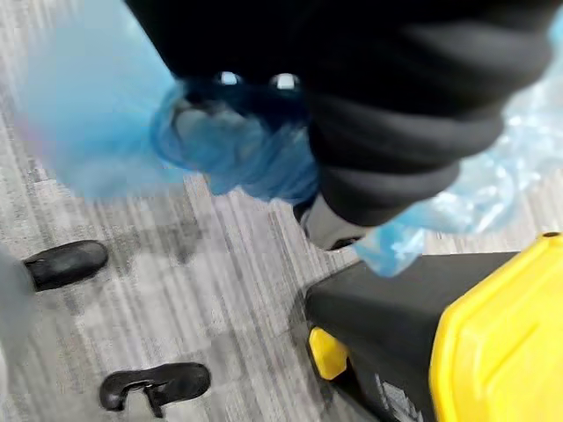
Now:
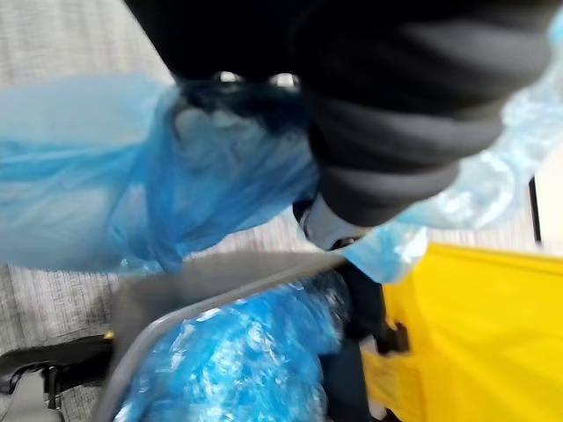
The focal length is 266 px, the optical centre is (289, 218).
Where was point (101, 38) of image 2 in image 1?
hidden
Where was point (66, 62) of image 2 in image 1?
hidden
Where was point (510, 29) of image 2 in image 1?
on the gripper
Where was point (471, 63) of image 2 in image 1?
on the gripper
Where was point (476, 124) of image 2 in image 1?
on the gripper
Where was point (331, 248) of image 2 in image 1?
on the gripper
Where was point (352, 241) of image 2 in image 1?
on the gripper
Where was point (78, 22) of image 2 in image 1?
hidden
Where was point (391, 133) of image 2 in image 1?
on the gripper
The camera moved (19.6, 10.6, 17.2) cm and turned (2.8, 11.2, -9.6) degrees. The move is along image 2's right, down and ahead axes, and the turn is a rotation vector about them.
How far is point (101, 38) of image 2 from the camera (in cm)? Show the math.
In image 1: hidden, so can't triangulate
Depth ≈ 48.6 cm
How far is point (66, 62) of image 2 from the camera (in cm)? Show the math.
In image 1: hidden, so can't triangulate
Depth ≈ 45.5 cm
